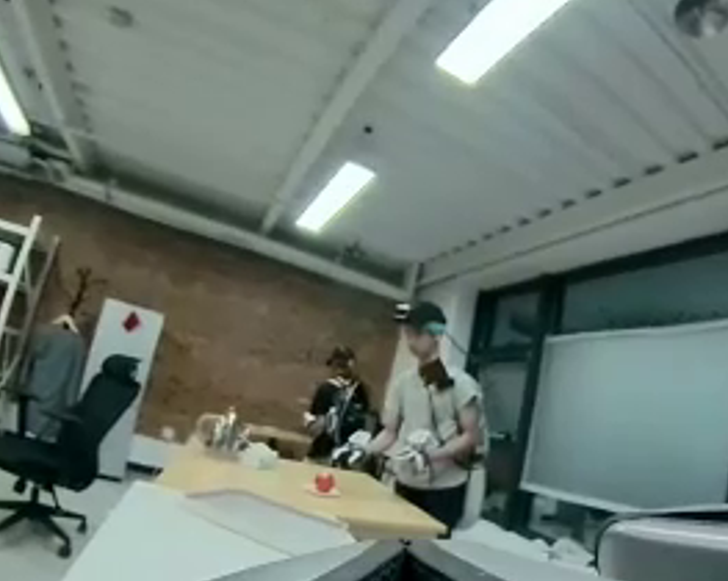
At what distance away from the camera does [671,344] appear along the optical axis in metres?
2.269

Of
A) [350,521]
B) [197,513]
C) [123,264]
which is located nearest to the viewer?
[197,513]

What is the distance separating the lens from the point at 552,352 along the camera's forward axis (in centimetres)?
317.2

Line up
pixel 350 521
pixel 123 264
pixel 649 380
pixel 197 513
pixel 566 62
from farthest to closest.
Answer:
pixel 123 264
pixel 649 380
pixel 566 62
pixel 350 521
pixel 197 513

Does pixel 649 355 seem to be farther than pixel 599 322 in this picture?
No

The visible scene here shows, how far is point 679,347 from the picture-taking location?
2.213 m

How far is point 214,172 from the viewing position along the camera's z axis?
3818 mm

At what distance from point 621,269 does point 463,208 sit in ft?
4.427

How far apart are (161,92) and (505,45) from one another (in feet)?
7.919

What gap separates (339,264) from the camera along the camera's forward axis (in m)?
4.649

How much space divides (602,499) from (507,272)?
82.63 inches

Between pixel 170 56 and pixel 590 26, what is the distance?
2355mm

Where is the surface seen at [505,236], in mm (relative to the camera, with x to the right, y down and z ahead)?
(1233, -490, 3567)

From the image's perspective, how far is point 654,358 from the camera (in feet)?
7.715

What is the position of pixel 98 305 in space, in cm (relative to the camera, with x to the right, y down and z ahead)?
(-261.6, 10.6, 380.9)

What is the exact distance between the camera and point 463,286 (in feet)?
13.856

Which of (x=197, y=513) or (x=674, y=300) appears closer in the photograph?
(x=197, y=513)

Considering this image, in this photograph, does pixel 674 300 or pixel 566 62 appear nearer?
pixel 566 62

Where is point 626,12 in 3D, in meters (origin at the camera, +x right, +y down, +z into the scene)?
(1.069, -1.205, 1.422)

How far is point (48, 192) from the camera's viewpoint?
147.73 inches

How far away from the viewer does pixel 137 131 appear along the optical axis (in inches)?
131.53

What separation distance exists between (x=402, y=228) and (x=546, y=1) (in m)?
2.876

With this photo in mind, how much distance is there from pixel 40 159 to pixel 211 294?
2.128 m
